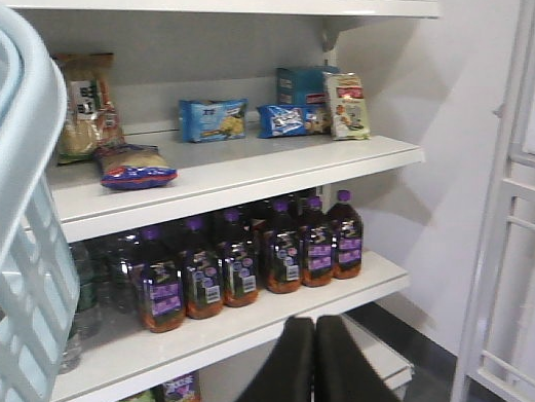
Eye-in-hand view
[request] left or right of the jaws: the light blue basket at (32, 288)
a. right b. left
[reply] b.
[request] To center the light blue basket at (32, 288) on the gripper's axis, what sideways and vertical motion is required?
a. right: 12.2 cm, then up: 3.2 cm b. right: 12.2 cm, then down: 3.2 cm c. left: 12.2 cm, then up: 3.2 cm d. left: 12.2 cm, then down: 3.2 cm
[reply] d.
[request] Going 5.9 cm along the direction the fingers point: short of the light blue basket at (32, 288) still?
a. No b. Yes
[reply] b.
